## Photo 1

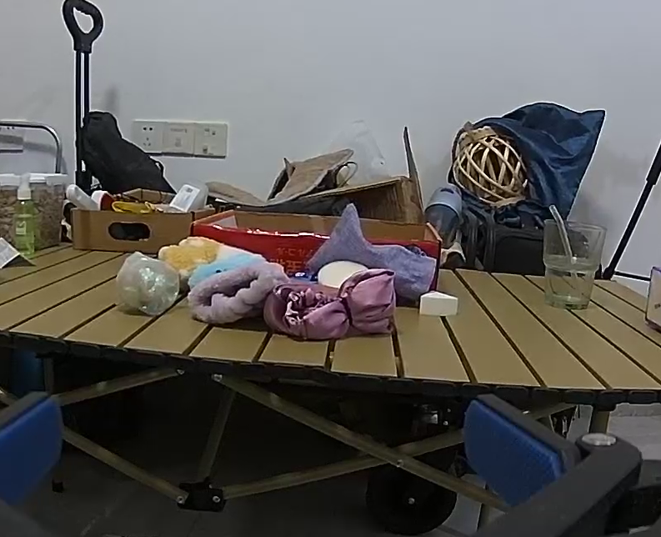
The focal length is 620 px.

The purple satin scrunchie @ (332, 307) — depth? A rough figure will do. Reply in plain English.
Roughly 23 inches.

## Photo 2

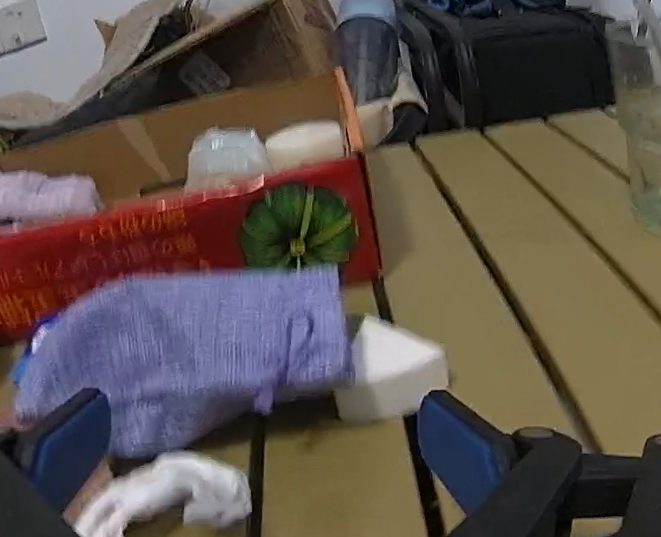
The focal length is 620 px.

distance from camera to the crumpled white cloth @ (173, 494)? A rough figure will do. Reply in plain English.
Somewhere near 8 inches.

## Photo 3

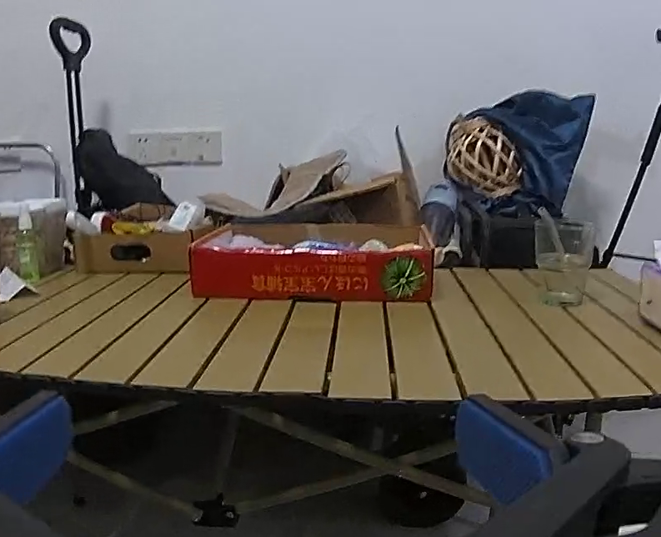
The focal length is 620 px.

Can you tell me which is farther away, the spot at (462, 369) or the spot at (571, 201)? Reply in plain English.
The spot at (571, 201) is further away.

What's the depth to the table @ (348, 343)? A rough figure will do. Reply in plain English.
Approximately 26 inches.

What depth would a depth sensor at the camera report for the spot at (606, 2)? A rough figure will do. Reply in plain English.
About 58 inches from the camera.

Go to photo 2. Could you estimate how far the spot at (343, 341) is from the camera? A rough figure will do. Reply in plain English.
Somewhere near 8 inches.

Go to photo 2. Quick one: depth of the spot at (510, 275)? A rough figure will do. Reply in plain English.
12 inches, roughly.

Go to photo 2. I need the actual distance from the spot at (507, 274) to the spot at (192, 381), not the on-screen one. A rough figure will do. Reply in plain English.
About 7 inches.

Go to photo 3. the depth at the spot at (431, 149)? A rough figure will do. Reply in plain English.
That's 61 inches.

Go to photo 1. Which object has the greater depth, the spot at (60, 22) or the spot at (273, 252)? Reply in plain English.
The spot at (60, 22) sits farther back.

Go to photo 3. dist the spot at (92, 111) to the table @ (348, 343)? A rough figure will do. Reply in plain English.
It's about 49 inches.

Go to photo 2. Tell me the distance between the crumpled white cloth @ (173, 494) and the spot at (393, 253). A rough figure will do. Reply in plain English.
Approximately 8 inches.

